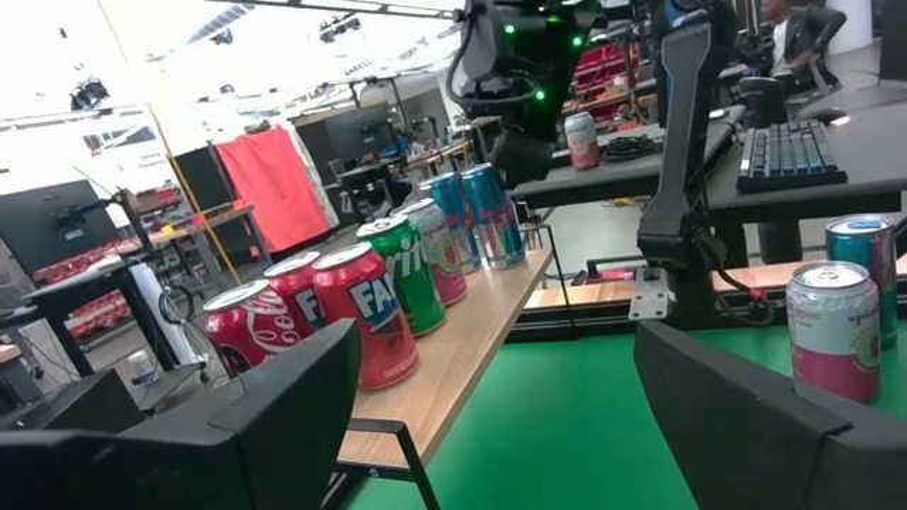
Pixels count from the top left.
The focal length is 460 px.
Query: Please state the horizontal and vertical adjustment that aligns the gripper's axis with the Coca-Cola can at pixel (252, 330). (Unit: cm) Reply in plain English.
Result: The alignment correction needed for the Coca-Cola can at pixel (252, 330) in the gripper frame is 17 cm to the left and 12 cm down.
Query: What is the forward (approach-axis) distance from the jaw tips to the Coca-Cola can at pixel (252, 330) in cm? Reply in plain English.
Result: Depth-wise, along the approach, the Coca-Cola can at pixel (252, 330) lies in front of the fingers by 22 cm.
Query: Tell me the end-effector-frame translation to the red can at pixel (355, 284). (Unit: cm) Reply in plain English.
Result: In the end effector's own frame, reaching the red can at pixel (355, 284) takes a move of 10 cm to the left, 9 cm down and 25 cm forward.
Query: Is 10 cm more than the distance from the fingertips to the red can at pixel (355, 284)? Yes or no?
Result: No
